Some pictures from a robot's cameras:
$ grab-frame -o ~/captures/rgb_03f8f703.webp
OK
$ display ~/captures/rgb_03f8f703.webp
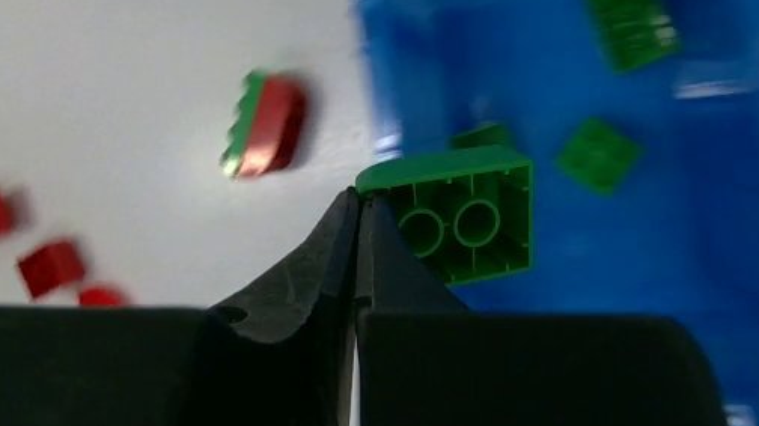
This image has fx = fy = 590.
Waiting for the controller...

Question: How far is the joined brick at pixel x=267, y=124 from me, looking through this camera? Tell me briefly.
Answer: 337 mm or so.

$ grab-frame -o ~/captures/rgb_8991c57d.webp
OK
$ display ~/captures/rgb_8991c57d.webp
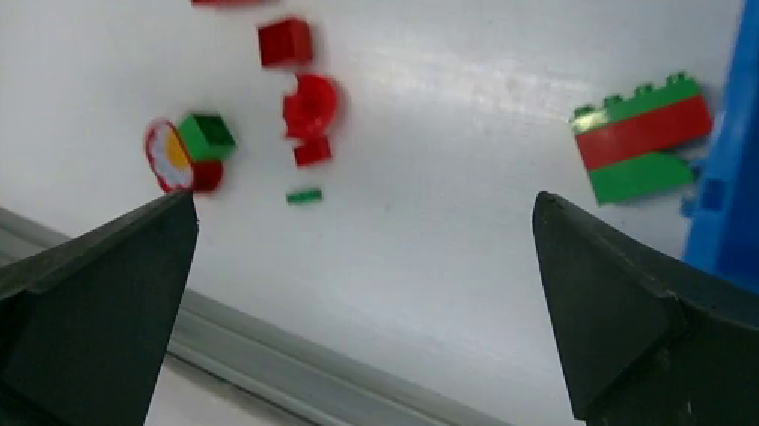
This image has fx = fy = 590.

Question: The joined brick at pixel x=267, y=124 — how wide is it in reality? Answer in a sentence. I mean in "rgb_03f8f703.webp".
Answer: It's about 39 mm across.

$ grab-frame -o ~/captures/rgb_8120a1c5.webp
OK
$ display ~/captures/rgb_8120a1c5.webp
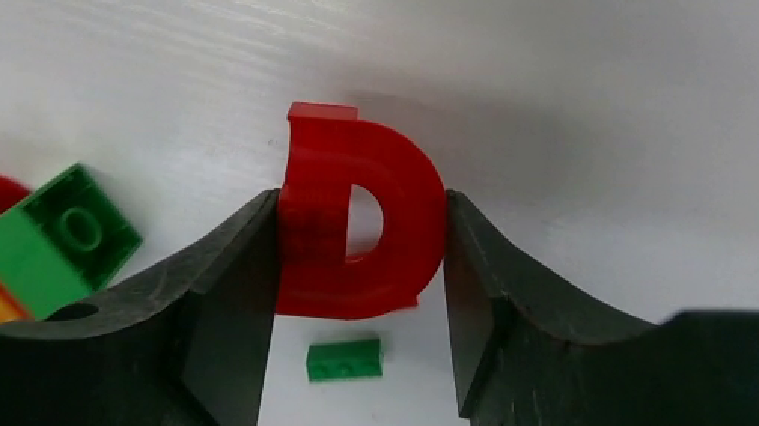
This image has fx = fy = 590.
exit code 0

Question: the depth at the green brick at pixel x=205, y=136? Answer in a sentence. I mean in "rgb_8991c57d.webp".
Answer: The depth is 432 mm.

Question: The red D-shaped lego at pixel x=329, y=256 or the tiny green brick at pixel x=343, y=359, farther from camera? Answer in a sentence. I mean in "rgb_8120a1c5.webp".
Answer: The tiny green brick lies farther out.

